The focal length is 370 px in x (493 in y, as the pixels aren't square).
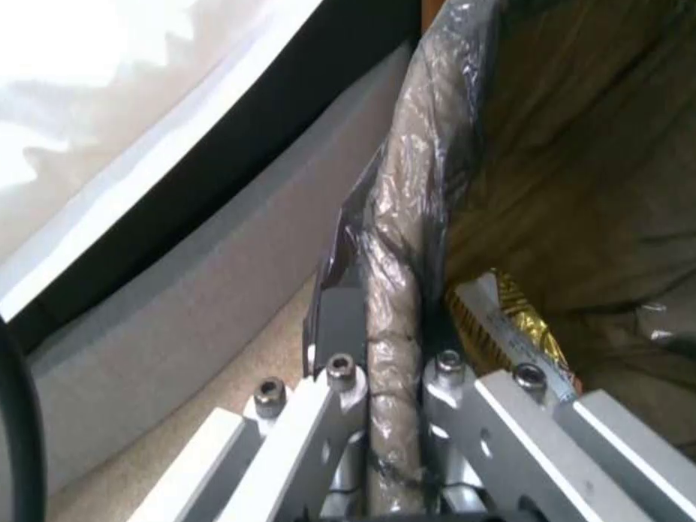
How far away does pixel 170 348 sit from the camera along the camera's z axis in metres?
0.48

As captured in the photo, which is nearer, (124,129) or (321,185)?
(124,129)

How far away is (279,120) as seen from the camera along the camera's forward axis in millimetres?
504

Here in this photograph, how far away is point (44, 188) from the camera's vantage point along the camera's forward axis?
285 mm

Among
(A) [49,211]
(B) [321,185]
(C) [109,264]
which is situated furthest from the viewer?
(B) [321,185]

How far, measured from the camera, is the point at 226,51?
355mm

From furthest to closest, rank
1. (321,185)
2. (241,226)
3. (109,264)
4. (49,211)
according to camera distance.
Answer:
(321,185), (241,226), (109,264), (49,211)

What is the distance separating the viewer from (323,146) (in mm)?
571

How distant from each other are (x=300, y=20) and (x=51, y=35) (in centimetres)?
20.5

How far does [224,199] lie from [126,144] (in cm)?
16.5

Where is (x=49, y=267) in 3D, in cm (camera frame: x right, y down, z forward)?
(-24.9, 0.4, 30.5)

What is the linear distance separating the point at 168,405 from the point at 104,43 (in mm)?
374

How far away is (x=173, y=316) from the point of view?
1.511 ft

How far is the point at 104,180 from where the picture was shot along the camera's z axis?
314 mm

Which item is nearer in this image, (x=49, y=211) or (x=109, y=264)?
(x=49, y=211)

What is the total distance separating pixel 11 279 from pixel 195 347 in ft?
0.79

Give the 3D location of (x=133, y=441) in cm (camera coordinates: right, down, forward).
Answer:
(-30.0, 18.9, 50.9)

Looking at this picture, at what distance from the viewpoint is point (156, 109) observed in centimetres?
32.6

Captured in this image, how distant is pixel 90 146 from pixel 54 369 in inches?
8.11

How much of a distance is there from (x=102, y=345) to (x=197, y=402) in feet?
0.56

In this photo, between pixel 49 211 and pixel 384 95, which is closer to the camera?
pixel 49 211

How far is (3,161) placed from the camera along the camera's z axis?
10.21 inches

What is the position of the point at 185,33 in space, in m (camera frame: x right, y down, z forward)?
(-0.142, -0.149, 0.322)
